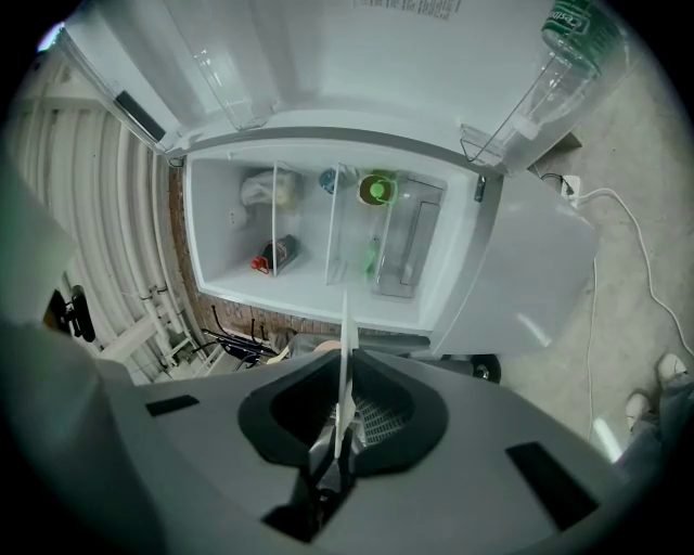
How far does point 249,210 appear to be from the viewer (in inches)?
24.45

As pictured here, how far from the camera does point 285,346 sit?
0.73m

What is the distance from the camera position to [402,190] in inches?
15.88

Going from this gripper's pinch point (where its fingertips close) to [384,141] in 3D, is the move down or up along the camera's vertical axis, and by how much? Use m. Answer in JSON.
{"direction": "up", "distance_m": 0.280}

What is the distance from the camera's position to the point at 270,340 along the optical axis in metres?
0.74

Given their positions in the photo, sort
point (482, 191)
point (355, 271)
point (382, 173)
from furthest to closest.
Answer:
point (355, 271) → point (382, 173) → point (482, 191)

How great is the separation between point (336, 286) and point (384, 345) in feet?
1.01

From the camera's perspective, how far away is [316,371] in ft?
0.25

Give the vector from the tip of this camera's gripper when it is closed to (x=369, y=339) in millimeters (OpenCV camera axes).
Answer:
(93, 215, 543)

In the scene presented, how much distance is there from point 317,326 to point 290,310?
0.83m

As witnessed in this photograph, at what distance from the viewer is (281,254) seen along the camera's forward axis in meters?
0.63

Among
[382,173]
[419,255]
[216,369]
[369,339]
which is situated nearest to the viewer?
[382,173]

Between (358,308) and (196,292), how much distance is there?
5.651 feet

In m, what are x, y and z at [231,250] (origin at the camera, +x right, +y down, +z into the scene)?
(-0.471, -0.097, 0.576)

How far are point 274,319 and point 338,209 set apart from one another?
1.03 meters

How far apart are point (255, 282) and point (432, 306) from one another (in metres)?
0.57

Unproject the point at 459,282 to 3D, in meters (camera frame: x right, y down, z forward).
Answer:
(0.269, 0.018, 0.355)

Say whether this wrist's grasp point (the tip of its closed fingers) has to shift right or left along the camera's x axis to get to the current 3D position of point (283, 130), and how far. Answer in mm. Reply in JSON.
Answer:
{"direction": "left", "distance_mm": 108}

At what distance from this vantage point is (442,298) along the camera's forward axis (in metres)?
0.40

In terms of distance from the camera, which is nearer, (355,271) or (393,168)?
(393,168)

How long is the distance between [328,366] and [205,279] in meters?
0.62

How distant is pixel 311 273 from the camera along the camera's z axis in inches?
25.93

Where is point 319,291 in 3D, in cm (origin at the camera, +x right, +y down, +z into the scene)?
(-9.9, 5.4, 54.8)

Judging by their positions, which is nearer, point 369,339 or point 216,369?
point 369,339

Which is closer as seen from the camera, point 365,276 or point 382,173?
point 382,173

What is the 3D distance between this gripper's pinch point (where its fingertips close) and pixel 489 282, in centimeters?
37.1

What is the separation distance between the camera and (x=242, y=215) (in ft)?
1.91
